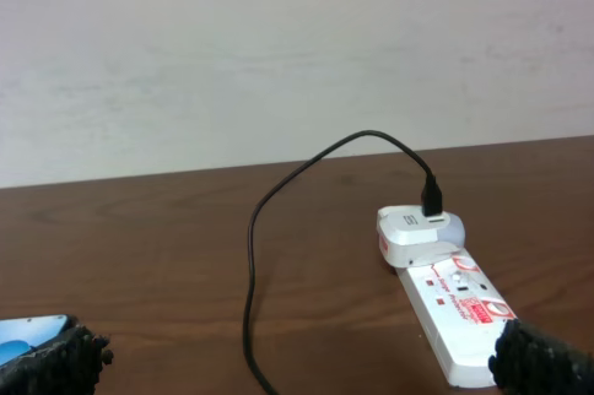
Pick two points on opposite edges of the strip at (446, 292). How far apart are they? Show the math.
Actual size ≈ 6.5 cm
Edges: (414, 309), (484, 273)
Size in the image = sqrt((484 - 414)^2 + (309 - 273)^2) = 79 px
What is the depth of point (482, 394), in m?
0.258
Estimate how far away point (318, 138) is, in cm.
60.1
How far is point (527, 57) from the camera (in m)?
0.561
